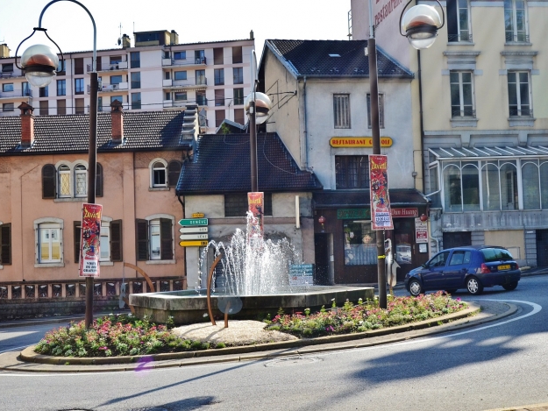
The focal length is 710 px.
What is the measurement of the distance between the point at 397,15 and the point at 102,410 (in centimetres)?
3238

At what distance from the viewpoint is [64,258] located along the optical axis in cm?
3389

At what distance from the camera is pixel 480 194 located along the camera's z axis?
33.7 metres

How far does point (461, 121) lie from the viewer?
34.8 metres

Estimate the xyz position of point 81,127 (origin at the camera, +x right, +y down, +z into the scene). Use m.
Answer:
(-9.75, -3.96, 35.86)

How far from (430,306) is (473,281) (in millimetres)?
6539

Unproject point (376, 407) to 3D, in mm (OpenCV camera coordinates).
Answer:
(1114, 2190, 7697)

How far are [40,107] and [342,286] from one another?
6886 centimetres

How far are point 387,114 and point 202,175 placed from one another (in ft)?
31.1

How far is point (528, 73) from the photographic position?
35729mm

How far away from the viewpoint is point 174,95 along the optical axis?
7567 centimetres

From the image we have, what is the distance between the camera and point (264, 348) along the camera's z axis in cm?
1227

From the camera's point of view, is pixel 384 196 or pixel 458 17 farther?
pixel 458 17

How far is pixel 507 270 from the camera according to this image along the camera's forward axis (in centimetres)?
2142

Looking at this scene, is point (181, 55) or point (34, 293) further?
point (181, 55)

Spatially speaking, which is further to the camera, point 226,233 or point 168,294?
point 226,233

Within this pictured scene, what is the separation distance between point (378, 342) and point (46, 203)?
25546 millimetres

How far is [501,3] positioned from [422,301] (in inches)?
963

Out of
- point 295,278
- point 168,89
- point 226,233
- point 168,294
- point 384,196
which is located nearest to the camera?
point 384,196

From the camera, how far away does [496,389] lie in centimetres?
814

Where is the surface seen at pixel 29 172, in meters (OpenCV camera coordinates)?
(-11.91, -1.62, 34.37)

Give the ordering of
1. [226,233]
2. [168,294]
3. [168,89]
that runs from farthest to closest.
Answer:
[168,89], [226,233], [168,294]

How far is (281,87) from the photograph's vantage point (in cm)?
3697
